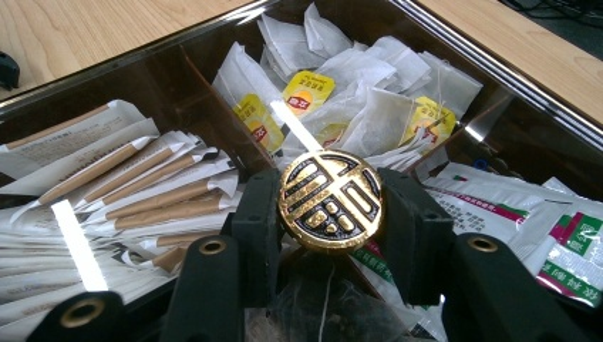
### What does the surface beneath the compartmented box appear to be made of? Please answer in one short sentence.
The surface appears to be made of wood or a wood-effect laminate.

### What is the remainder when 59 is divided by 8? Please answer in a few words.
The remainder is 3.

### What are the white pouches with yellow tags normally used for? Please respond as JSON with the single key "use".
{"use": "brewing tea"}

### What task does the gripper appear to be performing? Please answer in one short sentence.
The gripper appears to be grasping a round knob above a compartmented box, possibly to handle its lid.

### is the camera less than 5 cm away from the knob we see tea bags @ (332, 201)
Reply YES or NO.
NO

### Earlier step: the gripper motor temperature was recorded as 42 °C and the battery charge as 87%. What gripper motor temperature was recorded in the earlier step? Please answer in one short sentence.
The recorded gripper motor temperature was 42 °C.

